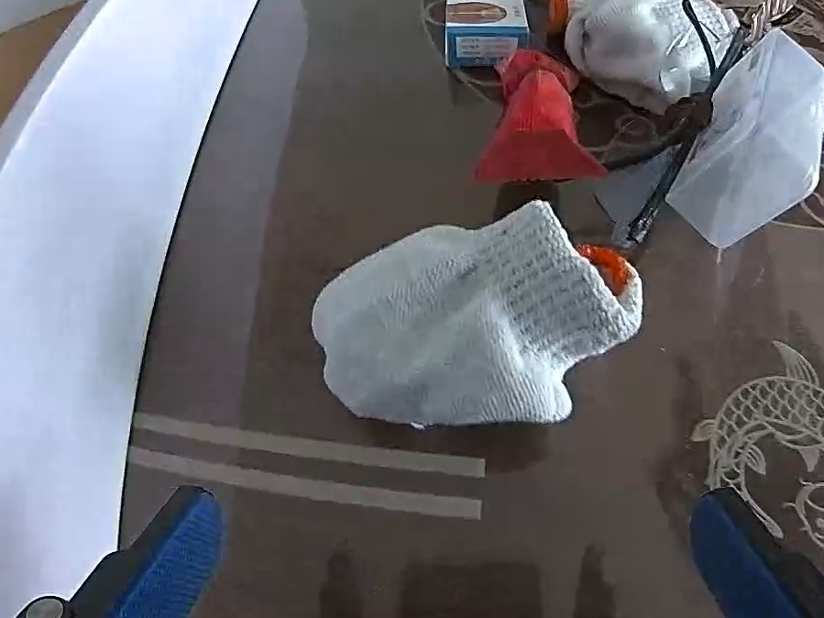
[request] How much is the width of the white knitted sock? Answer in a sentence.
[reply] I'd say 5.9 centimeters.
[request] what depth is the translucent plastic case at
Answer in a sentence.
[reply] Its depth is about 16.2 centimeters.
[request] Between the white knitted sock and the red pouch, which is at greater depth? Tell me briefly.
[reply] The red pouch.
